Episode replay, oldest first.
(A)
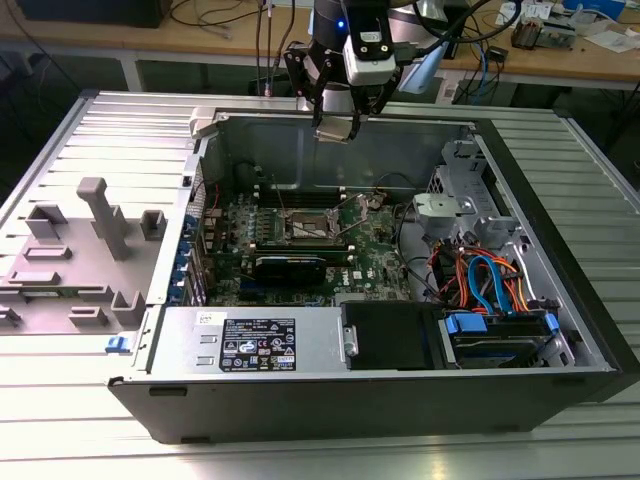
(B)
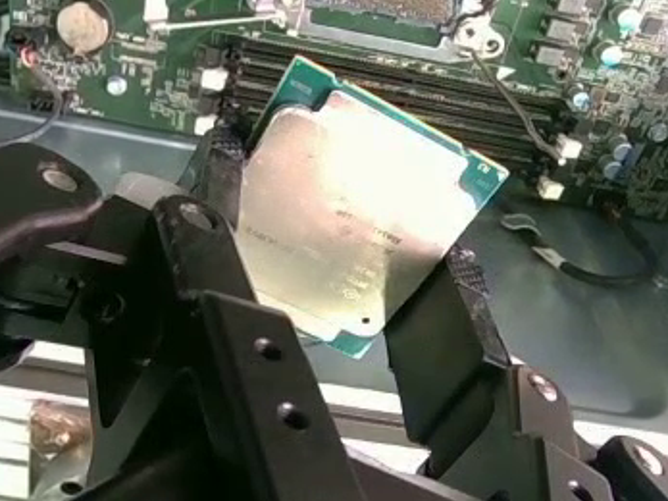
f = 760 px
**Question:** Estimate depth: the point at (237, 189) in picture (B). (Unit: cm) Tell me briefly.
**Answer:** Estimated at 13.4 centimetres.

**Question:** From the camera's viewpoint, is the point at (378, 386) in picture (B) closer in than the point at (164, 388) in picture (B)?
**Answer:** nope

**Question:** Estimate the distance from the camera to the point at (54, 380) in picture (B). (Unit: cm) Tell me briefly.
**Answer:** About 20.3 centimetres from the camera.

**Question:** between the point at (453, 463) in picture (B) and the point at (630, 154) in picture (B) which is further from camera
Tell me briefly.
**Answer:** It's the point at (630, 154) in picture (B).

